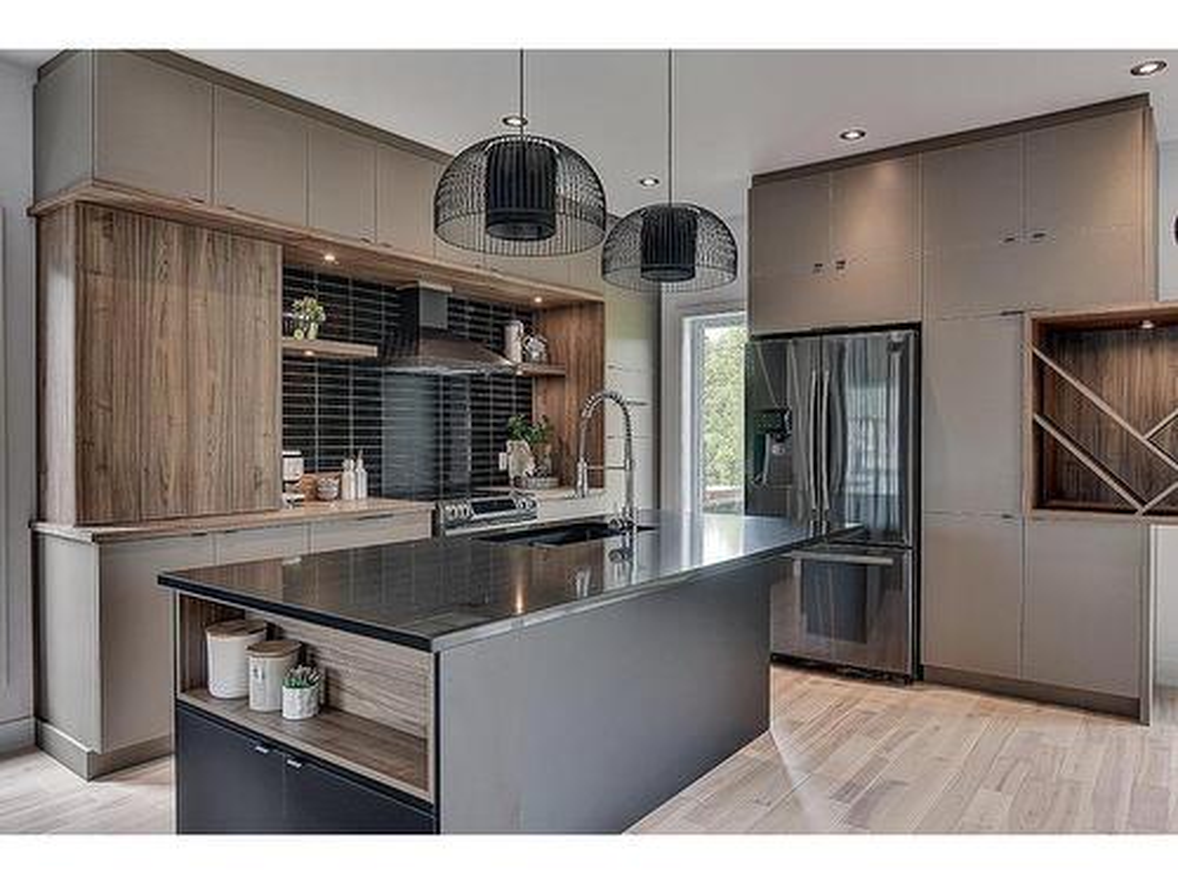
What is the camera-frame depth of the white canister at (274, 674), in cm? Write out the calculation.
Edges: (274, 639), (274, 712)
Real span across the view ≈ 19.1 cm
Span in pixels = 712 − 639 = 73 px
Focal length ≈ 830 px
Distance = focal length × real span / span in pixels = 830 × 19.1 / 73 = 217.2 cm
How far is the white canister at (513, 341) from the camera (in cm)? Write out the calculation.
Edges: (513, 318), (513, 363)
Real span across the view ≈ 30.3 cm
Span in pixels = 363 − 318 = 45 px
Distance = focal length × real span / span in pixels = 830 × 30.3 / 45 = 558.9 cm
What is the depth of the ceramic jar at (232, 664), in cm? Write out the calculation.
Edges: (235, 619), (235, 700)
Real span across the view ≈ 21.8 cm
Span in pixels = 700 − 619 = 81 px
Distance = focal length × real span / span in pixels = 830 × 21.8 / 81 = 223.4 cm
